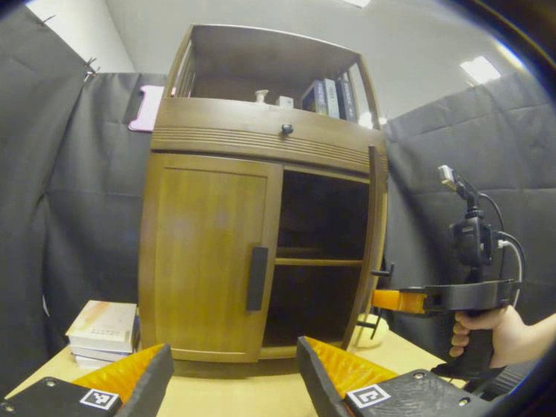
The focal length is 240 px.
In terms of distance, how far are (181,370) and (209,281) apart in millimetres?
391

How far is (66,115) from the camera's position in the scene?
0.796 m

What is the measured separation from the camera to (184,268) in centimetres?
49.5

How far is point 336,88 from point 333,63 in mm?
147

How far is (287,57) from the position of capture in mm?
777

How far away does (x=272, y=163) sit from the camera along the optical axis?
56.9 centimetres

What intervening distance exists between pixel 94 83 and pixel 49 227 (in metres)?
1.035

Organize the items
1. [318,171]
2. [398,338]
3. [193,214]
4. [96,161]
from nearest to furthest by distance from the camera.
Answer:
1. [193,214]
2. [318,171]
3. [398,338]
4. [96,161]

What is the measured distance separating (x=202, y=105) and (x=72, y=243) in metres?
0.974

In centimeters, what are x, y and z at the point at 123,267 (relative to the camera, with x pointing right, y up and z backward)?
(-73.7, -31.8, -93.2)

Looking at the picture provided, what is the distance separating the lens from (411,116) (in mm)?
1145

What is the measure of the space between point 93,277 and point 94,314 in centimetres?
50.9

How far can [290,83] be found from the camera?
0.963 meters

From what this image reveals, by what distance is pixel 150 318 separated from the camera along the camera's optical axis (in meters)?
0.463

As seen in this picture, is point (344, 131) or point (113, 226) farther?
point (113, 226)

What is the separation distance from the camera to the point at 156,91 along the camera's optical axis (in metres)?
1.095

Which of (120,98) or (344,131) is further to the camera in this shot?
(120,98)

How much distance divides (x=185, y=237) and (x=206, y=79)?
0.875 metres

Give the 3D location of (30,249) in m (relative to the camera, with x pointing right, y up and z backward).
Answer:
(-1.039, -0.174, -0.572)

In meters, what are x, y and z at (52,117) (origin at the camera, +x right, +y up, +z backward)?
(-1.071, 0.577, -0.681)

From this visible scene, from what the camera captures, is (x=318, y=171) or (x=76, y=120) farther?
(x=76, y=120)

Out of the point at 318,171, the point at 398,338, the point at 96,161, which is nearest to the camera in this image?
the point at 318,171

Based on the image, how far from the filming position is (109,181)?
0.945 m
